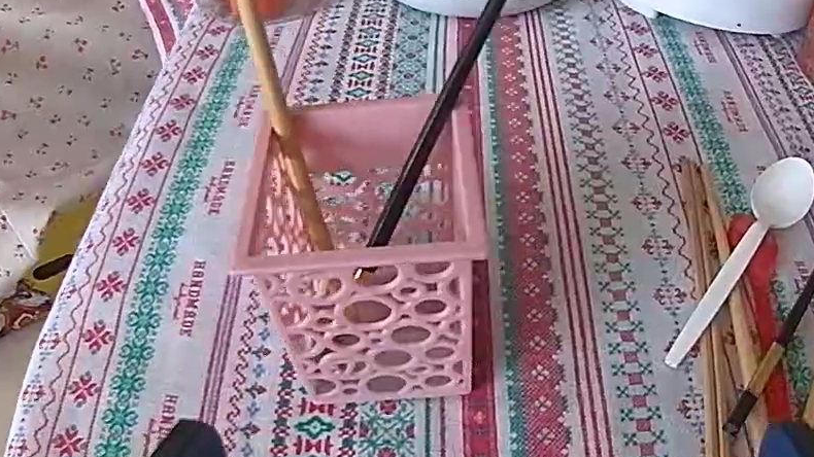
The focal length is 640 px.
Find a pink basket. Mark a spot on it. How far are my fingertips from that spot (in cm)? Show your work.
Where the fingertips would meet: at (487, 412), depth ≈ 13.1 cm
Pink basket: at (388, 336), depth ≈ 21.3 cm
Ahead = object depth − fingertip depth = 21.3 − 13.1 = 8.2 cm
Right of the fingertips ≈ -3.4 cm
Down from the fingertips ≈ -0.5 cm
Straight-line distance = √(ahead² + right² + down²) = √(8.2² + (-3.4)² + (-0.5)²) = 8.9 cm
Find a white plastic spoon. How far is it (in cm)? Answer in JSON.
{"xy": [783, 197], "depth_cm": 32.9}
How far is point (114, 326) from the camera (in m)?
0.264
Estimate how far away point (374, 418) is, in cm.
24.9
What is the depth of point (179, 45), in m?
0.403
